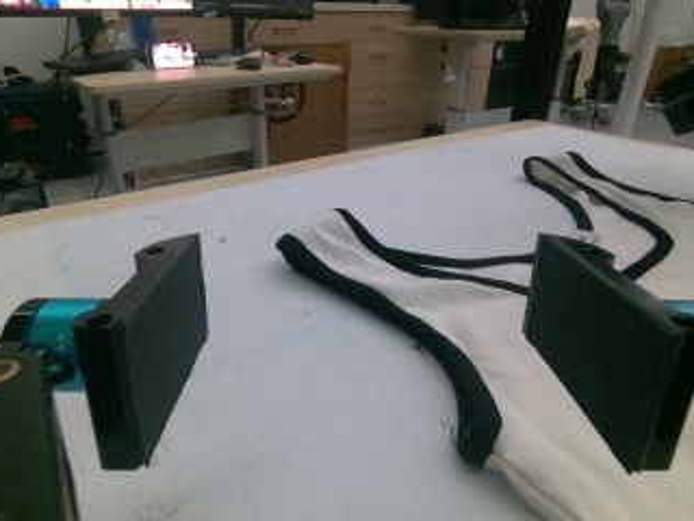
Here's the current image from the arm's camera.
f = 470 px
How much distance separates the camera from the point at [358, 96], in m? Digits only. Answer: 2.644
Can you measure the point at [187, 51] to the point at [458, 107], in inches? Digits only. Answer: 48.9
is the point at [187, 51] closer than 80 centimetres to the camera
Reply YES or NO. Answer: NO
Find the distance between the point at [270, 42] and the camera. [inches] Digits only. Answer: 86.5
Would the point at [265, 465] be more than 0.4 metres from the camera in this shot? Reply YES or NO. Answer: NO
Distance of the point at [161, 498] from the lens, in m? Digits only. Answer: 0.143
